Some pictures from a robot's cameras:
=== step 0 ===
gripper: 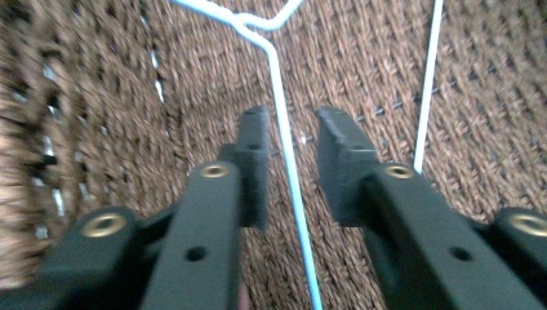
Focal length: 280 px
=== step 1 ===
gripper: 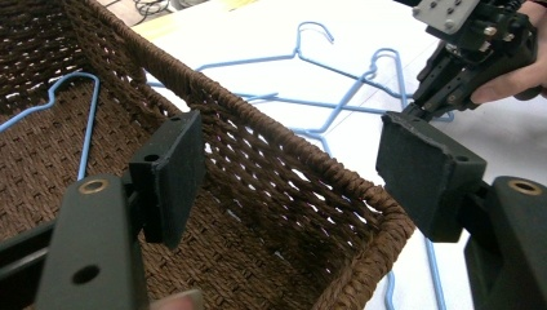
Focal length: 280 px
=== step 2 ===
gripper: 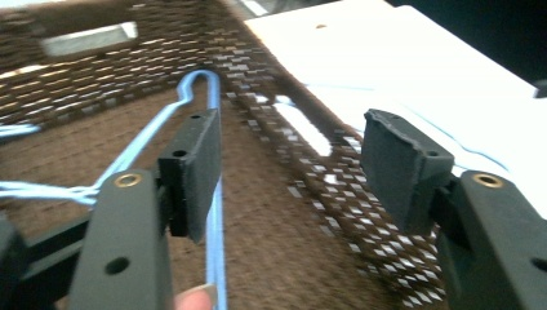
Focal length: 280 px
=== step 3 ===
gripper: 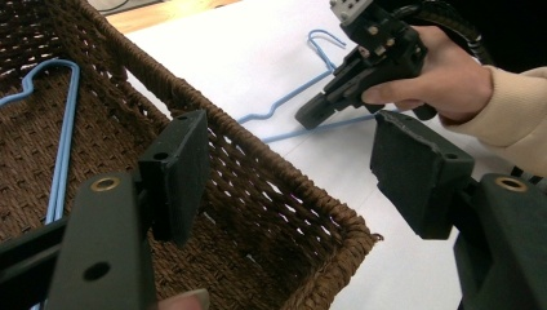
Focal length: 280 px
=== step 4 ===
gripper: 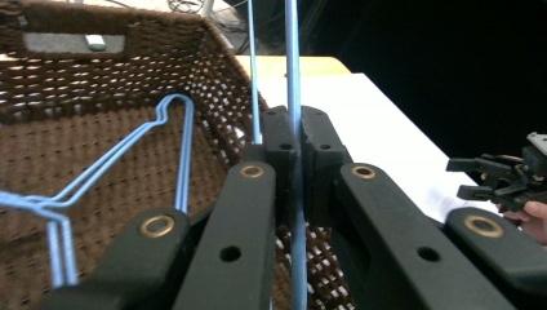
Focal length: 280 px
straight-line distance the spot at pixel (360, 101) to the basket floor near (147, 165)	499 millimetres
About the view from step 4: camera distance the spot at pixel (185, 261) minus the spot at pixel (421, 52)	-1021 millimetres
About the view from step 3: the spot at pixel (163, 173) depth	76 millimetres
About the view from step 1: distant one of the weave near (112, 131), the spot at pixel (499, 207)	the weave near (112, 131)
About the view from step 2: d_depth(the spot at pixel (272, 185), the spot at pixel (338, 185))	54 millimetres
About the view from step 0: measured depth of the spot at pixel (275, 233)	161 millimetres
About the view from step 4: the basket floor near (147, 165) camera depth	304 millimetres
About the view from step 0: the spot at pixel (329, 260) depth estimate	156 millimetres
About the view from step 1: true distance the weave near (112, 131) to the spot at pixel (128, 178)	243 millimetres
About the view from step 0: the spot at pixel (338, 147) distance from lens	87 millimetres
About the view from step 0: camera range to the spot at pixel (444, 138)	164 millimetres
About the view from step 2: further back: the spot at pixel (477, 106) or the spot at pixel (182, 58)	the spot at pixel (477, 106)
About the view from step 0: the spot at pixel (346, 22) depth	180 millimetres
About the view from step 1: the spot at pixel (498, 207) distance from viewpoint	64 millimetres
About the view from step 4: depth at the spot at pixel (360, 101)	645 millimetres
